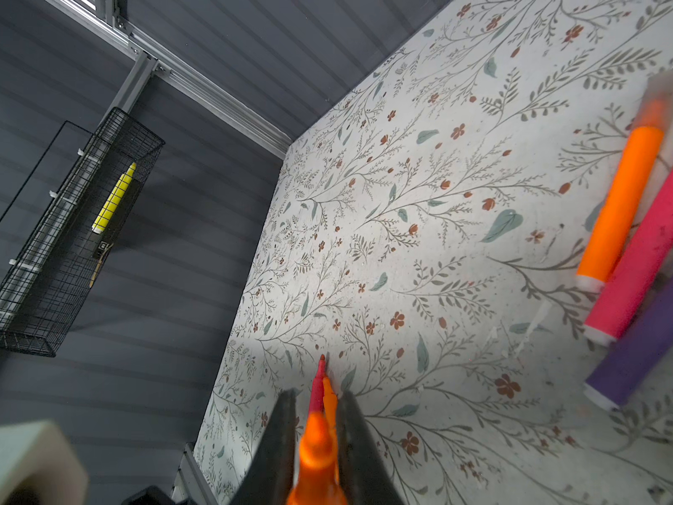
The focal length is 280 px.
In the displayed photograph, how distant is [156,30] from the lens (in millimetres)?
589

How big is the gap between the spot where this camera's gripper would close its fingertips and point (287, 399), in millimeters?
11

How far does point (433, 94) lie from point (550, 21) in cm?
12.2

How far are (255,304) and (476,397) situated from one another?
0.45m

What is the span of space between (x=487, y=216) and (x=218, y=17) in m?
0.62

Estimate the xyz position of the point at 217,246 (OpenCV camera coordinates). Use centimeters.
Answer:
(-29.4, -1.4, 67.9)

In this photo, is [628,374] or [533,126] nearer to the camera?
[628,374]

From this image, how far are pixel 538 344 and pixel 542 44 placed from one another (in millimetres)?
256

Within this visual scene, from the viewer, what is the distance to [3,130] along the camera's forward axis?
463mm

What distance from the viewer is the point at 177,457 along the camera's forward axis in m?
0.57

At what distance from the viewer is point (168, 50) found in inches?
24.68

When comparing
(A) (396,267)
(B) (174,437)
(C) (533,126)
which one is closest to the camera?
(C) (533,126)

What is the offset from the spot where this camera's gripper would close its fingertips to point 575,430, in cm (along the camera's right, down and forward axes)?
(13.9, 4.4, 7.3)

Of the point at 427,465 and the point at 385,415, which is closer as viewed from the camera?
the point at 427,465

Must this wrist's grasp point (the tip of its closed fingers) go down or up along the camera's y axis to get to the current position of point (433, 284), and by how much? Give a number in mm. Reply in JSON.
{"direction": "up", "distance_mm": 21}

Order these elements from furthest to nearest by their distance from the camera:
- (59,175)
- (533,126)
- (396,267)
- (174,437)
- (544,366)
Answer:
(174,437), (59,175), (396,267), (533,126), (544,366)

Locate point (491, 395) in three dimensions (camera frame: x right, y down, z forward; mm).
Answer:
(106, 92, 203)

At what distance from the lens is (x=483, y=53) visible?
32.6 centimetres

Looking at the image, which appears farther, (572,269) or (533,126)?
(533,126)

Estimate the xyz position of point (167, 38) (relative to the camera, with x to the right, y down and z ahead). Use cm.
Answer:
(-38.1, -45.1, 60.4)

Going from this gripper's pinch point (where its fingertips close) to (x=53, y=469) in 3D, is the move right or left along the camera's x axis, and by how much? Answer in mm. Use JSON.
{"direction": "left", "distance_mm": 57}

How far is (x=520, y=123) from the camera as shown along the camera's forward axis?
0.26 metres

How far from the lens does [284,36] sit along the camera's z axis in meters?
0.55

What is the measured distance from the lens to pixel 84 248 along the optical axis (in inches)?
20.06

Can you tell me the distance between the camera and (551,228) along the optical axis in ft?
0.69

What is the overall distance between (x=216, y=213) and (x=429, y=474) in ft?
2.12

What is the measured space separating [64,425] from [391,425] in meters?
0.59
